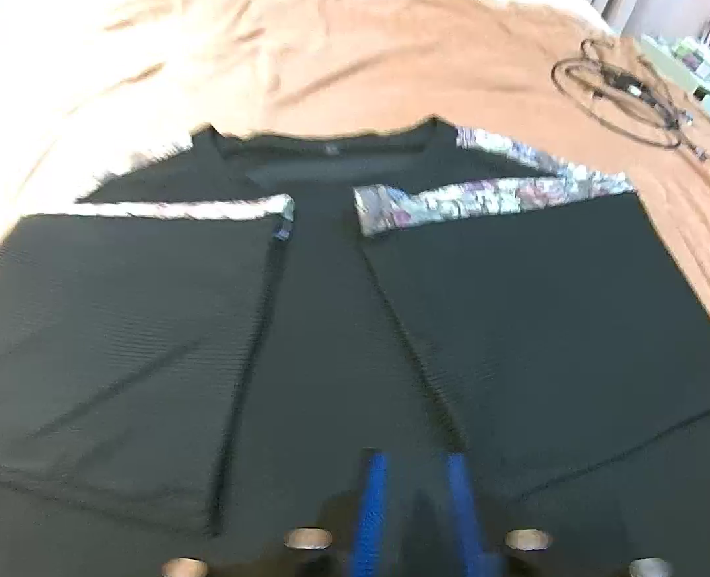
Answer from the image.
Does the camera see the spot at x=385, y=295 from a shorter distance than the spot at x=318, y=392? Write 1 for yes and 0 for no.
0
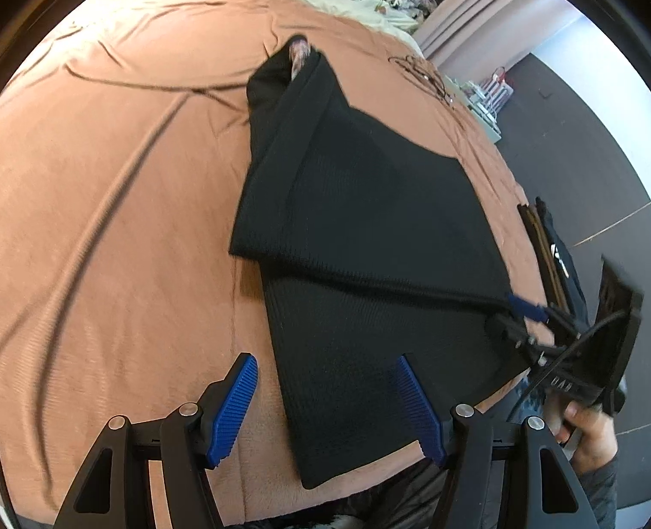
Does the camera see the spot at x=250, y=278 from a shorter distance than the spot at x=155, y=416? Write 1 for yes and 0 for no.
0
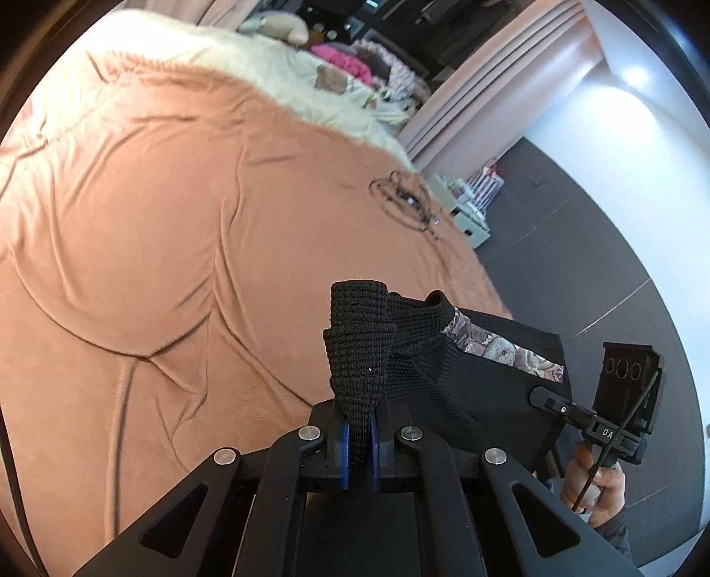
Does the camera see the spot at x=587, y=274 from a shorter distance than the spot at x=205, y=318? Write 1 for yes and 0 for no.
0
